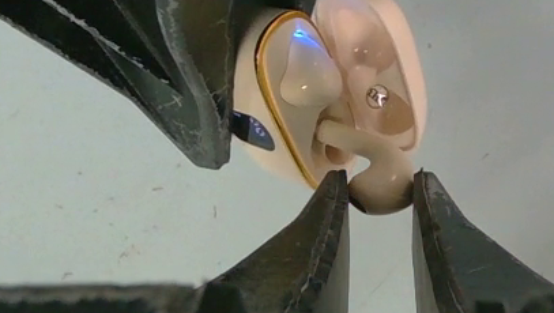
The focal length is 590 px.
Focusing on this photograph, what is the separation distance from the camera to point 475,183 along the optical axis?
465 mm

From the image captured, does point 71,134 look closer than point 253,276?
No

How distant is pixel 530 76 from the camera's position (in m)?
0.500

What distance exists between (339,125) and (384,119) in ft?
0.038

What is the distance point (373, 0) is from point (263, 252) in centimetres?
7.1

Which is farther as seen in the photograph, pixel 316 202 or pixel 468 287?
pixel 316 202

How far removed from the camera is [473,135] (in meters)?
0.467

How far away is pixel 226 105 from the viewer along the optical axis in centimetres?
14.5

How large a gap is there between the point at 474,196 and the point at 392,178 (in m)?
0.352

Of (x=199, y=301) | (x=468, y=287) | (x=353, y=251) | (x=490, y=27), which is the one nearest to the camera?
(x=199, y=301)

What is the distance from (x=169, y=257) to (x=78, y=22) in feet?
0.804

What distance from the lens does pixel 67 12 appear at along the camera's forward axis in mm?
127

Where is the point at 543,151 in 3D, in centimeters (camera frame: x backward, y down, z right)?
(-50.3, -0.3, 24.3)

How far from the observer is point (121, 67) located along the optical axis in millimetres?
153

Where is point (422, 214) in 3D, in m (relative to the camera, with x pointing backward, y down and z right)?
(-0.110, 0.011, 0.028)

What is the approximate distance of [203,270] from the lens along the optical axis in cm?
36.8

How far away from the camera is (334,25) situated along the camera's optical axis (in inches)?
5.55

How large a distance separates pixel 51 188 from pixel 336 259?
0.269 meters

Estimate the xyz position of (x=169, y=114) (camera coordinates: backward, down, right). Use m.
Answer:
(-0.158, -0.011, -0.027)

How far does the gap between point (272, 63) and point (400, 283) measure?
331 mm

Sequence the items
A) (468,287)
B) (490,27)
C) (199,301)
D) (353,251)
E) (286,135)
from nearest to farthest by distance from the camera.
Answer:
(199,301) → (468,287) → (286,135) → (353,251) → (490,27)

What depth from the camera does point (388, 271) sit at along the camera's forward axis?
424 millimetres

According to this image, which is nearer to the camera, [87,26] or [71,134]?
[87,26]
